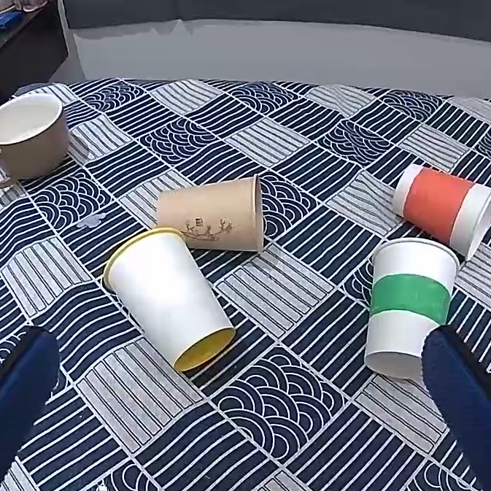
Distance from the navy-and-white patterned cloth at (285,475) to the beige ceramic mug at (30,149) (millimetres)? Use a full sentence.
The vector from the beige ceramic mug at (30,149) to the navy-and-white patterned cloth at (285,475) has a length of 393mm.
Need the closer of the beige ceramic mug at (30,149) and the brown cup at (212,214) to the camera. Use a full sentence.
Looking at the beige ceramic mug at (30,149) and the brown cup at (212,214), the camera sits closer to the brown cup.
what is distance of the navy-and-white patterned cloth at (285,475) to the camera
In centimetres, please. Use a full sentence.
Relative to the camera, the navy-and-white patterned cloth at (285,475) sits at a depth of 26.2cm.
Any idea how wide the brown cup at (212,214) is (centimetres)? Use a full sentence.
The brown cup at (212,214) is roughly 5.4cm across.
